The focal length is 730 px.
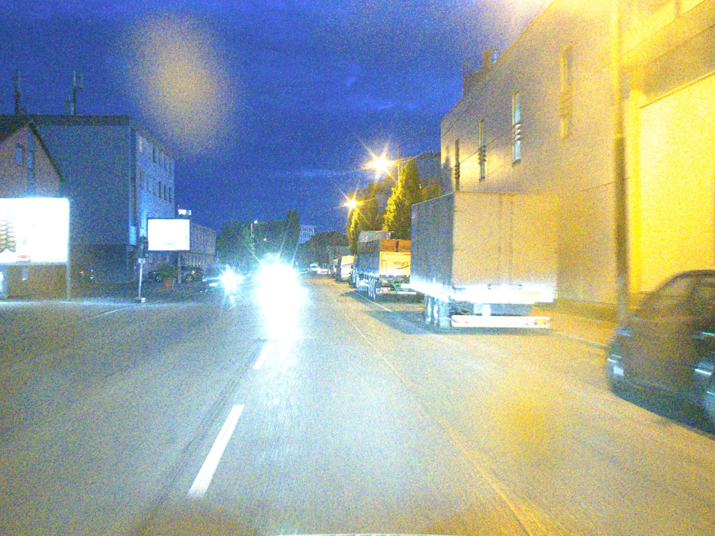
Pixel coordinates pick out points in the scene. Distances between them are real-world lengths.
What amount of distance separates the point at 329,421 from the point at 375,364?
168 inches

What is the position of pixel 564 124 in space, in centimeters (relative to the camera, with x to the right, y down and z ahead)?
(803, -532, 2853)

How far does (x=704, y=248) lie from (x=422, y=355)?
381 inches

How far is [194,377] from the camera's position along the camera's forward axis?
10068 mm

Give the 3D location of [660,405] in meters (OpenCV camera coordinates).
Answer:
(3.47, 1.50, 8.46)

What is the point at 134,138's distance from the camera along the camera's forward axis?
202 feet

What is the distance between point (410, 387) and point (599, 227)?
17579 millimetres

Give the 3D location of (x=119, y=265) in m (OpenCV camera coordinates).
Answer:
(-19.55, -0.21, 59.31)

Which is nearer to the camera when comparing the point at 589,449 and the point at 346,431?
the point at 589,449

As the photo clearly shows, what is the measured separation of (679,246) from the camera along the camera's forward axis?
19.7m

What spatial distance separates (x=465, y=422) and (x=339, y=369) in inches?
148

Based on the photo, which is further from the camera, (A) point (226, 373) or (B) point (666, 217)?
(B) point (666, 217)

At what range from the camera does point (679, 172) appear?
64.5 ft

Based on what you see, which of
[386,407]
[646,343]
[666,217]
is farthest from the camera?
[666,217]

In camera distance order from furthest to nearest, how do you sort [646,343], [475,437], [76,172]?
[76,172] → [646,343] → [475,437]

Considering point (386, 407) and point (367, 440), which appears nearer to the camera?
point (367, 440)

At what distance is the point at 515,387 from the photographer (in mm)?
9514

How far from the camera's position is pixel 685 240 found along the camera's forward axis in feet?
63.6

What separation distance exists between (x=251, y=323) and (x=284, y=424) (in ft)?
44.3

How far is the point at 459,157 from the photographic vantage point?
47.1 m

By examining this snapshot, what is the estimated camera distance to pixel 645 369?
28.7ft

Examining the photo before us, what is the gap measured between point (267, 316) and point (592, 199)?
11.9m

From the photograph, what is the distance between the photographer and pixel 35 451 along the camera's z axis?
19.8ft
